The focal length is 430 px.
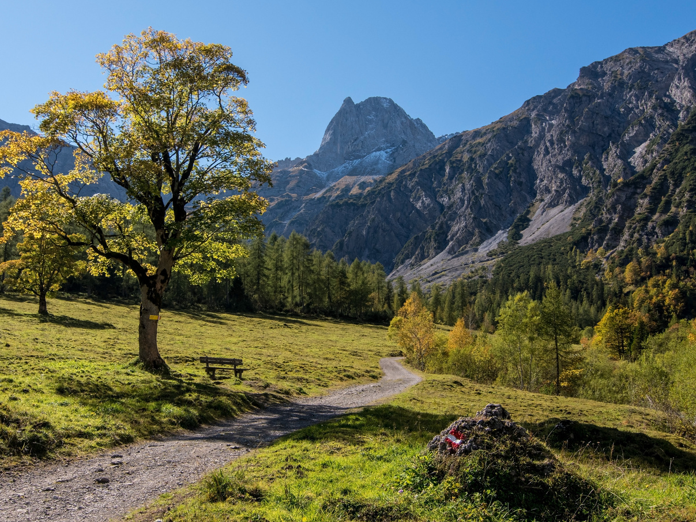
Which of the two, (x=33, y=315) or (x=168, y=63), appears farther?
(x=33, y=315)

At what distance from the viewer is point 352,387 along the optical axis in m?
33.2

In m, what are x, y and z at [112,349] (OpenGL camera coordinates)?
(-17.08, -6.41, -29.39)

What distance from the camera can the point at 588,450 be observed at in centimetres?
1631

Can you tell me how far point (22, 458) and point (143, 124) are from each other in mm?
16348

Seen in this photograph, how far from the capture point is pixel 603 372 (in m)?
71.6

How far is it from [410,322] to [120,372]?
49.7 meters

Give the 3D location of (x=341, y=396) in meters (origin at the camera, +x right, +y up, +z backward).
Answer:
(-0.54, -8.89, -28.16)

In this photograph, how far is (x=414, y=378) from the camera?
44.2 metres

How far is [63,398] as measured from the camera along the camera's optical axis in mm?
14639

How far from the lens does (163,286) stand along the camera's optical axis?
21.6 m

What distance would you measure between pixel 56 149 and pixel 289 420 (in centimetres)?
1707

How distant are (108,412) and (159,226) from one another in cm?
1004

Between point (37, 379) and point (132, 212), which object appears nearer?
point (37, 379)

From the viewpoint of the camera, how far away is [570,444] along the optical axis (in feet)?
55.1

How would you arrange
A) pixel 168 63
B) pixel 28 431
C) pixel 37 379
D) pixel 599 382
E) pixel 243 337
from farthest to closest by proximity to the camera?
pixel 599 382, pixel 243 337, pixel 168 63, pixel 37 379, pixel 28 431

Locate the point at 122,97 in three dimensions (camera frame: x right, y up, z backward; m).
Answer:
(-11.81, 8.51, -21.10)

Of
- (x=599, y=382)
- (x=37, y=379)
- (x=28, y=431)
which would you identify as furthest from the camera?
(x=599, y=382)

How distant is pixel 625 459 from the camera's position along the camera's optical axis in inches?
650

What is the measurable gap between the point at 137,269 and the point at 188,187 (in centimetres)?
498

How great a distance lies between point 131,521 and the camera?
744 centimetres

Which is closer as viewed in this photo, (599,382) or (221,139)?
(221,139)

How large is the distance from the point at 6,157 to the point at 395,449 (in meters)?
20.7
